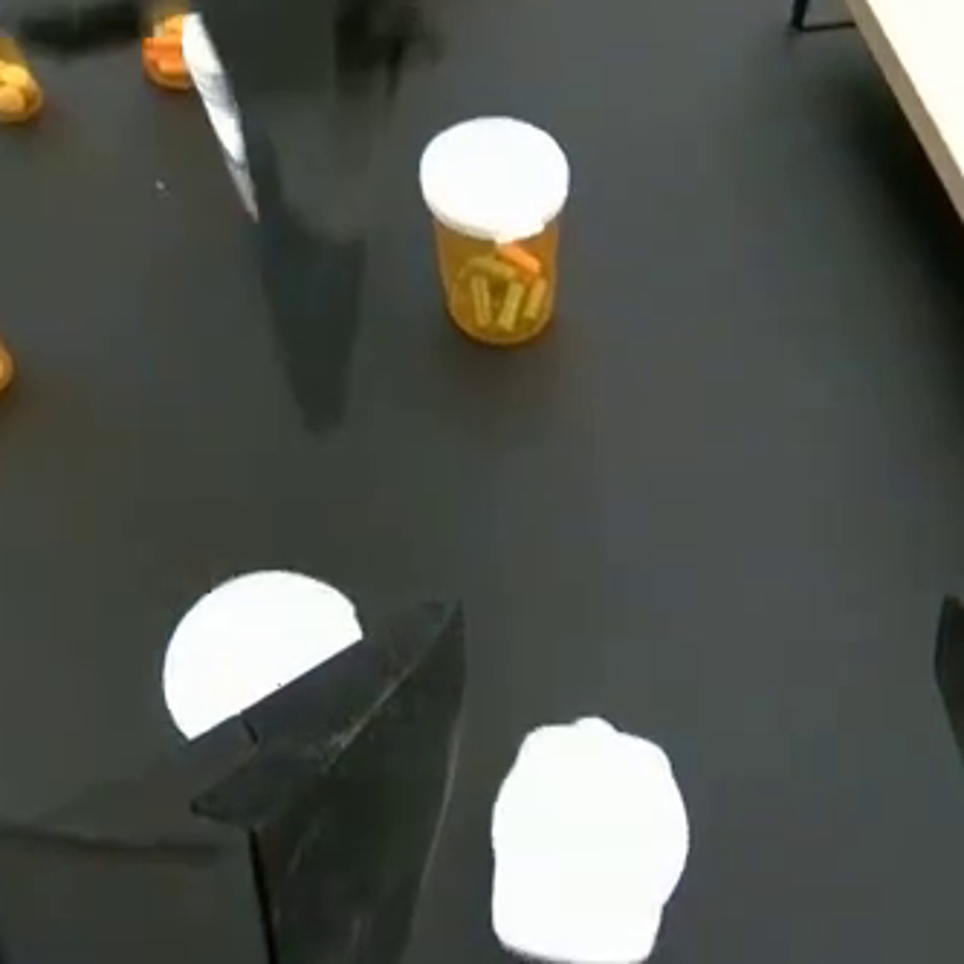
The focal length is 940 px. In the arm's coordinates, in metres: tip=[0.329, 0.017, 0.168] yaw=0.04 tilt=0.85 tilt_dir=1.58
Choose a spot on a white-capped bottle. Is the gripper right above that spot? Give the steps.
White-capped bottle: pixel (589, 835)
Spot straight below the gripper: (642, 782)
Error right in the image ≈ -0.011 m
Error up in the image ≈ -0.011 m
Image right, in the arm's axes = (cos(yaw), sin(yaw)) = (cos(0.04), sin(0.04)) = (0.999, 0.040)
Image up, in the arm's axes = (-sin(yaw), cos(yaw)) = (-0.040, 0.999)
Move = error right × image right + error up × image up = -0.011 × (0.999, 0.040) + (-0.011) × (-0.040, 0.999) = (-0.011, -0.011) m
Target = tip + move = (0.329, 0.017) + (-0.011, -0.011) = (0.318, 0.006) m
Length of the move = √((-0.011)² + (-0.011)²) = 0.016 m
Lined up (within 0.02 m)? 0.016 < 0.02, so yes
